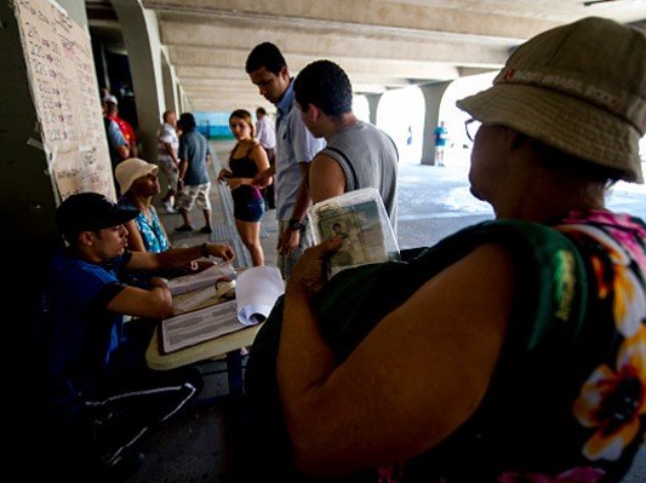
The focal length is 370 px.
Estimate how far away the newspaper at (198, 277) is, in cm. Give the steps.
Edge pixels: (168, 288), (234, 268)
Actual size ≈ 35.2 cm
Size in pixels = √((234 − 168)² + (288 − 268)²) = 69 px
Distance from the camera = focal length × actual size ÷ size in pixels = 370 × 35.2 ÷ 69 = 188.8 cm
